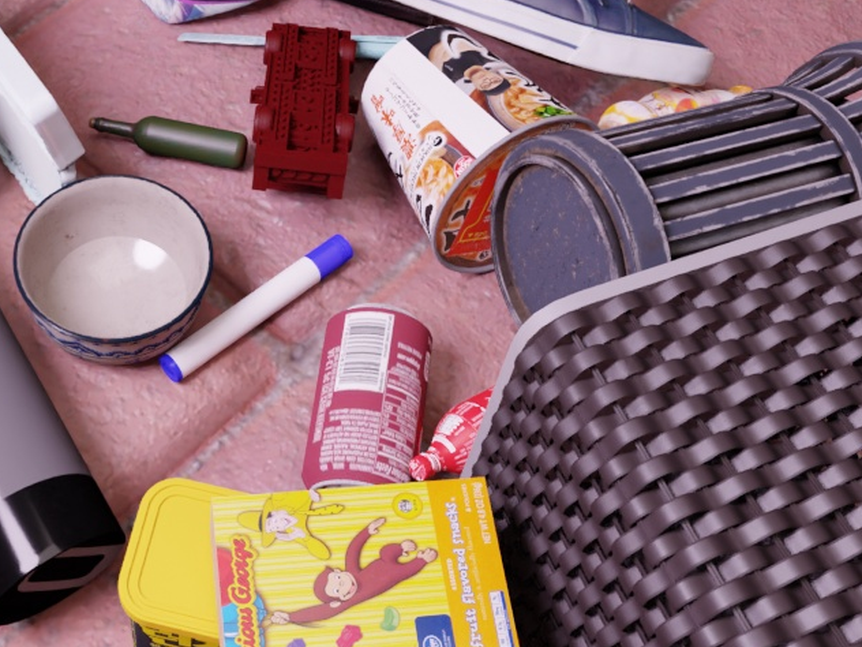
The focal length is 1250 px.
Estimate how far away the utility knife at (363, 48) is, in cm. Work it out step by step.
Edge pixels: (178, 40), (390, 48)
Real size parallel to the image plane ≈ 15.0 cm
Size in the image = √((390 − 178)² + (48 − 40)²) = 212 px
Depth = focal length × real size / size in the image = 1250 × 15.0 / 212 = 88.4 cm
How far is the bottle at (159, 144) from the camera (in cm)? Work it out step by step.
Edge pixels: (90, 124), (247, 152)
Real size parallel to the image plane ≈ 10.6 cm
Size in the image = √((247 − 90)² + (152 − 124)²) = 159 px
Depth = focal length × real size / size in the image = 1250 × 10.6 / 159 = 83.3 cm
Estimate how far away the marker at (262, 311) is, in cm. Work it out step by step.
Edge pixels: (165, 373), (349, 241)
Real size parallel to the image plane ≈ 13.9 cm
Size in the image = √((349 − 165)² + (373 − 241)²) = 226 px
Depth = focal length × real size / size in the image = 1250 × 13.9 / 226 = 76.9 cm
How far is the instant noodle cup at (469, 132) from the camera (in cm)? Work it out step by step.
Edge pixels: (433, 26), (483, 271)
Real size parallel to the image plane ≈ 15.8 cm
Size in the image = √((483 − 433)² + (271 − 26)²) = 250 px
Depth = focal length × real size / size in the image = 1250 × 15.8 / 250 = 79.0 cm
